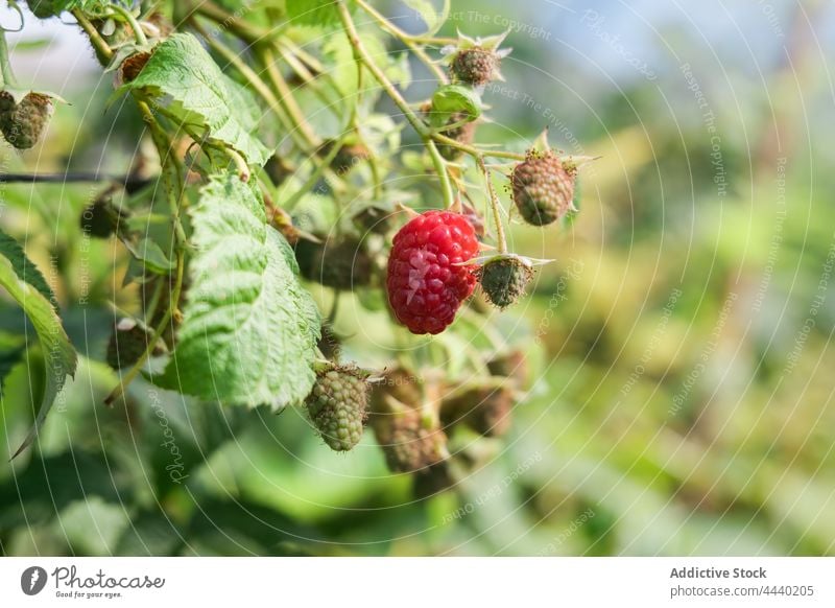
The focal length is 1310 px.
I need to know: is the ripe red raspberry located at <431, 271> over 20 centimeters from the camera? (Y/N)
Y
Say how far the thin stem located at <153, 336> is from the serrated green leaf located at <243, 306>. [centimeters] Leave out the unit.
5.8
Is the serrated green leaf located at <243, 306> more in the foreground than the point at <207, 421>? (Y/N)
Y
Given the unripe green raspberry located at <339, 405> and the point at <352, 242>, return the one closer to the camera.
unripe green raspberry located at <339, 405>
